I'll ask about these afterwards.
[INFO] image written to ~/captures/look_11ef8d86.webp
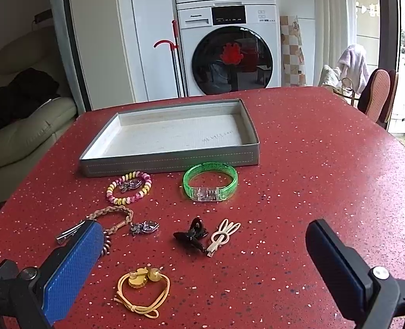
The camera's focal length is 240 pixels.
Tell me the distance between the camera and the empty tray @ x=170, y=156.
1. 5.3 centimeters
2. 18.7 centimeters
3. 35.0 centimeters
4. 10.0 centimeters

3. 35.0 centimeters

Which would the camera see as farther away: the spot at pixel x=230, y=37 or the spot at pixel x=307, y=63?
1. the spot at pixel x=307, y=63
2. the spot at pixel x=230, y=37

1. the spot at pixel x=307, y=63

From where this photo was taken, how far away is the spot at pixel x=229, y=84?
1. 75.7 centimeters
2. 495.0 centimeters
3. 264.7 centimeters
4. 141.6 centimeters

4. 141.6 centimeters

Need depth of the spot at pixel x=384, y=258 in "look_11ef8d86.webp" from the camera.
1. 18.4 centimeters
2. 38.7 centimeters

1. 18.4 centimeters

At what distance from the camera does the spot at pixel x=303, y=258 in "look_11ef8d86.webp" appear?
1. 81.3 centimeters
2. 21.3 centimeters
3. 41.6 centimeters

2. 21.3 centimeters

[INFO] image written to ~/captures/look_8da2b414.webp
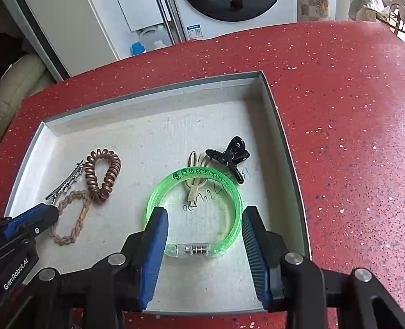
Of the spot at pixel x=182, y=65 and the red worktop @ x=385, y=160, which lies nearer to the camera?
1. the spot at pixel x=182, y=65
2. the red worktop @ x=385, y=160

2. the red worktop @ x=385, y=160

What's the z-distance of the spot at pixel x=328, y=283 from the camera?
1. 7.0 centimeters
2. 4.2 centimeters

1. 7.0 centimeters

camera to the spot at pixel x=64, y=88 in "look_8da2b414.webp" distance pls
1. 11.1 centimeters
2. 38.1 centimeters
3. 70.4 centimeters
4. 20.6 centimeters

2. 38.1 centimeters

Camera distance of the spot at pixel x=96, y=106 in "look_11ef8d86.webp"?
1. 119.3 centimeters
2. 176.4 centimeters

1. 119.3 centimeters

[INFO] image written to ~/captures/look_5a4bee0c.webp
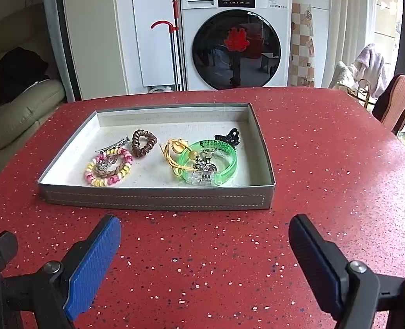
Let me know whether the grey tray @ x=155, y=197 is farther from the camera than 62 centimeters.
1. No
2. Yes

1. No

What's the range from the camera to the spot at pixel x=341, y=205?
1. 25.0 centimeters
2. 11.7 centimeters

1. 25.0 centimeters

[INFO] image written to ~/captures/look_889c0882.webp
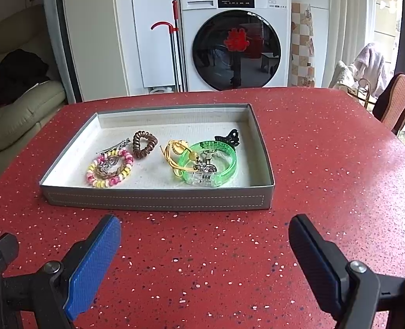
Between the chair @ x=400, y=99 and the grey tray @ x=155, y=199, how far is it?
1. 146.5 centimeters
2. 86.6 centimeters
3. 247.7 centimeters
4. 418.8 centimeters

2. 86.6 centimeters

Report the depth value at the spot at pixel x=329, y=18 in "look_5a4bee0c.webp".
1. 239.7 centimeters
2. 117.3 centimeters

2. 117.3 centimeters

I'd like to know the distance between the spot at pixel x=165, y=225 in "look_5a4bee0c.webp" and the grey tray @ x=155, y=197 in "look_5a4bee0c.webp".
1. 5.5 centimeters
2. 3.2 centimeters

2. 3.2 centimeters

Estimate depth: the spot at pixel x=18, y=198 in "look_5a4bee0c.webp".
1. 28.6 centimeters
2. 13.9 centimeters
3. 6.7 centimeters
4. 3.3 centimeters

1. 28.6 centimeters

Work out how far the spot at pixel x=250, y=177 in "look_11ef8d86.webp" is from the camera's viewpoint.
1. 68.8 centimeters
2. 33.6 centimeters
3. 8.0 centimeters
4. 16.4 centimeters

2. 33.6 centimeters

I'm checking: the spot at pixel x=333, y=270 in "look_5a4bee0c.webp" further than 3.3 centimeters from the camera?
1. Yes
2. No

1. Yes

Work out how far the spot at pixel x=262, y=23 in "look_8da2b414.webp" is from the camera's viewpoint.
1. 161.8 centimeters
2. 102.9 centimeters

2. 102.9 centimeters

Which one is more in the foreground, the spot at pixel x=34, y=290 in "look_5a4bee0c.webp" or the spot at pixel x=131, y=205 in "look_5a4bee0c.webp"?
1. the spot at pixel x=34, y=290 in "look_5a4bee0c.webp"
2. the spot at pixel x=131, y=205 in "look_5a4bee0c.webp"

1. the spot at pixel x=34, y=290 in "look_5a4bee0c.webp"

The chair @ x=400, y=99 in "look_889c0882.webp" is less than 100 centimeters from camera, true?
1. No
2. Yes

2. Yes

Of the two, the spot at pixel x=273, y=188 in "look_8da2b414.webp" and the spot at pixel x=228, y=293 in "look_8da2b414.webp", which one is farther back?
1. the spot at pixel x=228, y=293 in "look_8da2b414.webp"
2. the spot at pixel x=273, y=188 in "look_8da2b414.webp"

2. the spot at pixel x=273, y=188 in "look_8da2b414.webp"

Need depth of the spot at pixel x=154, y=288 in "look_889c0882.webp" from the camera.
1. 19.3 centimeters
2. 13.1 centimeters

1. 19.3 centimeters

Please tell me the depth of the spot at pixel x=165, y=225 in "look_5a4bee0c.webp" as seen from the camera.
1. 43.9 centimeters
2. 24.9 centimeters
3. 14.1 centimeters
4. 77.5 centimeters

2. 24.9 centimeters

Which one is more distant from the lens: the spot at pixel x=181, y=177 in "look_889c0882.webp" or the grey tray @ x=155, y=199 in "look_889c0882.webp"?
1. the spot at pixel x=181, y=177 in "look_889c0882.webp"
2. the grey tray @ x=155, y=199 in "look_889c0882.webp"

1. the spot at pixel x=181, y=177 in "look_889c0882.webp"

